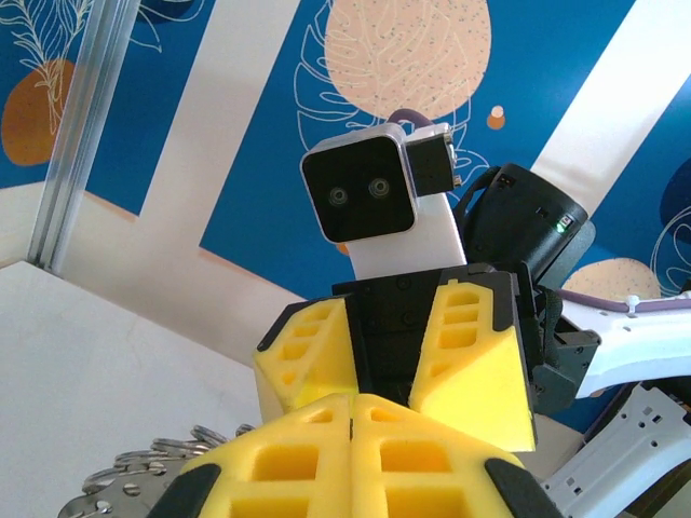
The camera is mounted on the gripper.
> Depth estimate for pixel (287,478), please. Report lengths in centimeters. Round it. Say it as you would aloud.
Seven centimetres.
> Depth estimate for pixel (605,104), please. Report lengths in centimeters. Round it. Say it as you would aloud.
Sixty-one centimetres.
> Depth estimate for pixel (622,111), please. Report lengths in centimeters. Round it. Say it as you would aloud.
Sixty-two centimetres.
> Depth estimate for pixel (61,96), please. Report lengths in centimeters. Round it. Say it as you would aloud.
Sixty-one centimetres.
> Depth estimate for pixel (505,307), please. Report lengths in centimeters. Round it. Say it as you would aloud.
Thirteen centimetres.
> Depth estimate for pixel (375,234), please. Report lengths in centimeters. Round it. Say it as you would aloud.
Eighteen centimetres.
